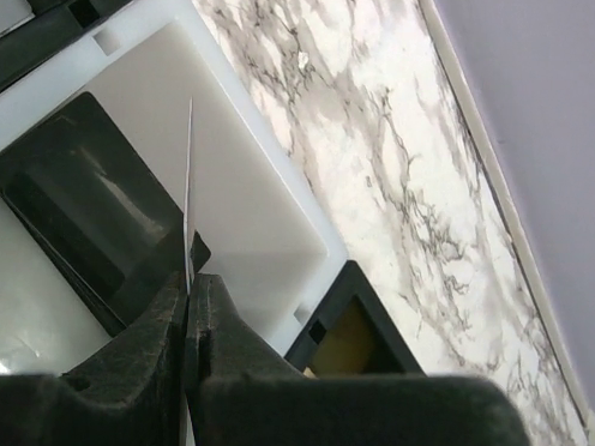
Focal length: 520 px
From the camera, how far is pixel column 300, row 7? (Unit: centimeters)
31.4 centimeters
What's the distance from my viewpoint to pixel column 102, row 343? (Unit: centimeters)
21.0 centimeters
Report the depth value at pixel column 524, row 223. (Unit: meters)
0.515 meters
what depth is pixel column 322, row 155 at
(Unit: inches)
12.6 inches
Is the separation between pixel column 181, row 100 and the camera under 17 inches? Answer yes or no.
Yes
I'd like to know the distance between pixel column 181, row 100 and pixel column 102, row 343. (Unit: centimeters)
10.7 centimeters
